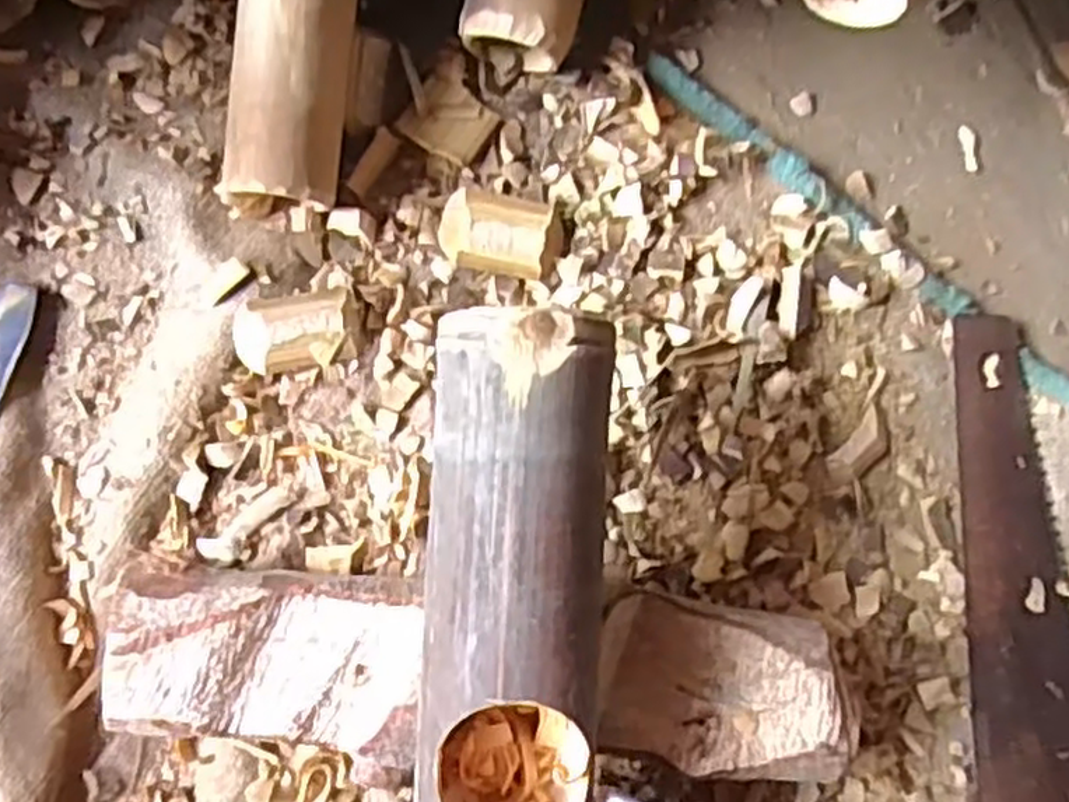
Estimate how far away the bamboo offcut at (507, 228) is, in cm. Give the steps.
Endpoints: (439, 220), (560, 249)
True span ≈ 6.3 cm
Apparent span = √((560 − 439)² + (249 − 220)²) = 124 px
Focal length ≈ 960 px
Depth = focal length × true span ÷ apparent span = 960 × 6.3 ÷ 124 = 48.8 cm
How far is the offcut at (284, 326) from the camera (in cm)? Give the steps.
Endpoints: (232, 342), (349, 326)
True span ≈ 5.8 cm
Apparent span = √((349 − 232)² + (342 − 326)²) = 118 px
Depth = focal length × true span ÷ apparent span = 960 × 5.8 ÷ 118 = 47.2 cm
